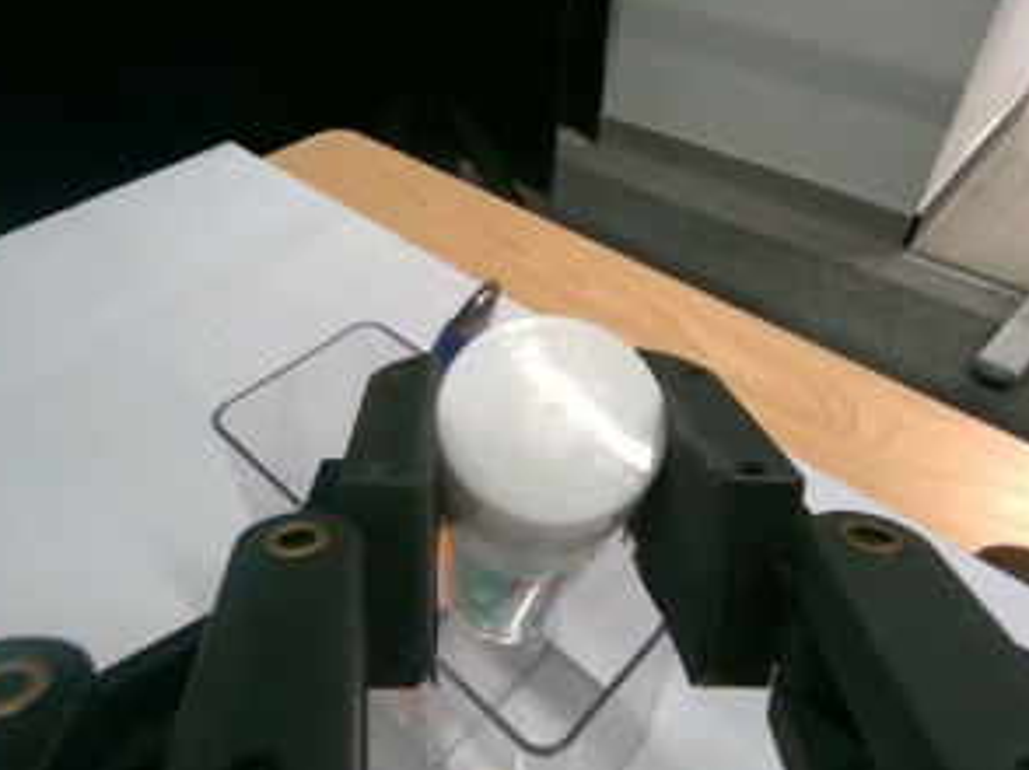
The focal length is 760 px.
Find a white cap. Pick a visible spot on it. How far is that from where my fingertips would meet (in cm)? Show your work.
Where the fingertips would meet: pixel (527, 418), depth ≈ 11.2 cm
White cap: pixel (547, 397), depth ≈ 9.2 cm
Forward = object depth - fingertip depth = 9.2 - 11.2 = -2.0 cm
Right of the fingertips ≈ 0.1 cm
Down from the fingertips ≈ -0.4 cm
Distance = √(forward² + right² + down²) = √((-2.0)² + 0.1² + (-0.4)²) = 2.0 cm
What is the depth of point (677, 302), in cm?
44.0
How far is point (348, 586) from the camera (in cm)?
6.3
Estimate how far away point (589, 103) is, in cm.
188.6
